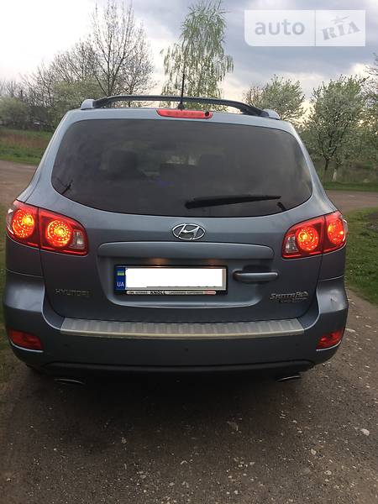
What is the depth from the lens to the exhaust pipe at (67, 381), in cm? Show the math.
Edge pixels: (54, 379), (84, 382)
Actual span across the view ≈ 16.2 cm
Span in pixels = √((84 − 54)² + (382 − 379)²) = 30 px
Focal length ≈ 420 px
Distance from the camera = focal length × actual span ÷ span in pixels = 420 × 16.2 ÷ 30 = 226.8 cm
